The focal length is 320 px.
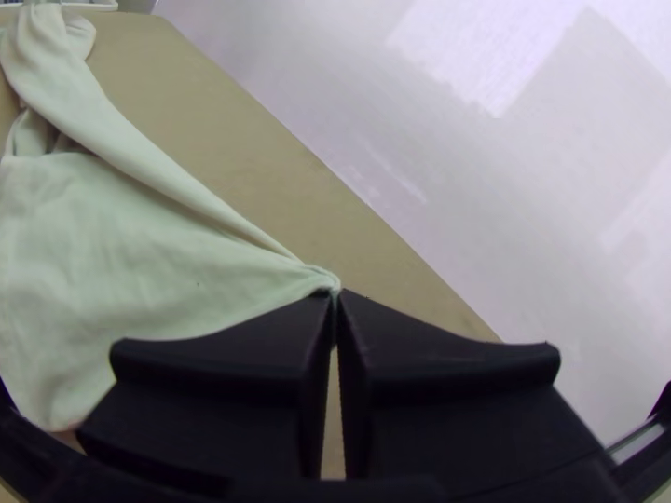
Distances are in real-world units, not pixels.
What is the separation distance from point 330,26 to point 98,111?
0.44 metres

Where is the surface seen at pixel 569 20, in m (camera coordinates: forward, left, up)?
(0.288, -0.361, 0.335)

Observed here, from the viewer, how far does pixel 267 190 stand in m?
0.34

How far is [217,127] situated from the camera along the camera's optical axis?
1.184 feet

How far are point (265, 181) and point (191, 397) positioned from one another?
326 mm

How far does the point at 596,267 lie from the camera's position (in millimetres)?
386

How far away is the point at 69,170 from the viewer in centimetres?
19.0

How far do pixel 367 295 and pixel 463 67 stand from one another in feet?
1.23

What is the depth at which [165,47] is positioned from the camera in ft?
1.40

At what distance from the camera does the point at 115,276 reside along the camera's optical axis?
0.17m

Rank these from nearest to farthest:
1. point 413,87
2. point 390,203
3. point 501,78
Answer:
point 501,78 < point 413,87 < point 390,203

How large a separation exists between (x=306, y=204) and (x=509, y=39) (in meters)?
0.40

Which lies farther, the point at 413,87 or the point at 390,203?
the point at 390,203

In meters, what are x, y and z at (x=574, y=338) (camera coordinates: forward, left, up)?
(0.430, -0.413, -0.167)

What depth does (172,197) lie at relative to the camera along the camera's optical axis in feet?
0.77

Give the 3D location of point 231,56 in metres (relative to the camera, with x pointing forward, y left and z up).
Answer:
(0.607, 0.242, 0.441)

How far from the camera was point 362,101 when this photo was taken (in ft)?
1.65

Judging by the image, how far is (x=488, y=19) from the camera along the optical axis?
0.35 metres

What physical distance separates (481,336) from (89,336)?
0.41 m

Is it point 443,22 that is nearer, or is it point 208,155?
point 208,155

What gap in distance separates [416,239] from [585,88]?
0.38m

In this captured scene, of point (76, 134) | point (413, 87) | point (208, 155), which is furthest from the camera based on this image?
point (413, 87)

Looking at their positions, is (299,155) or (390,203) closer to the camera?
(299,155)
